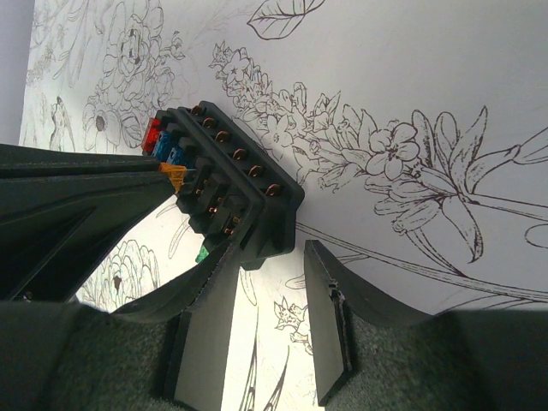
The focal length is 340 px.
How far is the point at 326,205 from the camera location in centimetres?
15.0

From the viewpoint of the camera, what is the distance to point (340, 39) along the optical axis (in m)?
0.146

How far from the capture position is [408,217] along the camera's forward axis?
0.126m

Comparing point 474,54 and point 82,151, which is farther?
point 82,151

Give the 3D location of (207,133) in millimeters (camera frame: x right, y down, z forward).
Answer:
(-37, -39, 178)

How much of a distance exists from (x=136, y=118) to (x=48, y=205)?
179 millimetres

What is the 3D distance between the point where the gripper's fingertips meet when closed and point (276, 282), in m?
0.029

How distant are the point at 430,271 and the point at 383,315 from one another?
0.060 meters

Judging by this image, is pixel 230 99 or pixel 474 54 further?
pixel 230 99

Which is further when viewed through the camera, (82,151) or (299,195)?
(82,151)

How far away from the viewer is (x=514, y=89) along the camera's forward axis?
104mm

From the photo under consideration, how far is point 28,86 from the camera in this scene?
521 mm

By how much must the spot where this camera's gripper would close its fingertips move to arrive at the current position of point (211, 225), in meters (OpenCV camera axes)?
(-0.026, -0.009, 0.012)

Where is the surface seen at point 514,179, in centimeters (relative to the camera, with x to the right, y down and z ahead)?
(7.4, -0.9, 10.4)

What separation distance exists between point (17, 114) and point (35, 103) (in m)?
0.121

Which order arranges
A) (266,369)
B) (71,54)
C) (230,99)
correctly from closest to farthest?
(266,369) < (230,99) < (71,54)

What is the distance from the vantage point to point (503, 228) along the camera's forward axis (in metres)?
0.105

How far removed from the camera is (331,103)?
14.9cm

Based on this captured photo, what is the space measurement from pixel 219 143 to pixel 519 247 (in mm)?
134

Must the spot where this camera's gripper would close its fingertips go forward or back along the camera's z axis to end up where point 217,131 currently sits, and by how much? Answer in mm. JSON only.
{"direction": "forward", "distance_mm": 36}

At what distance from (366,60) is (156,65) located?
0.179 m

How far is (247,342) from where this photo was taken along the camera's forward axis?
18.3 cm

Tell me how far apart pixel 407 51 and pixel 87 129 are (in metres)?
0.333

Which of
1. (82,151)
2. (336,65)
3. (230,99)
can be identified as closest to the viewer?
(336,65)

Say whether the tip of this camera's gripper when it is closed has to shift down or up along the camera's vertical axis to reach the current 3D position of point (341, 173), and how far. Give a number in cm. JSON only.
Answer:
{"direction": "up", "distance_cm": 3.3}

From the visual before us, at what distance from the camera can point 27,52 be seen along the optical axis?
1.791 feet

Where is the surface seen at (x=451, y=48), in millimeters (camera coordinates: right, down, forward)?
(61, -55, 116)
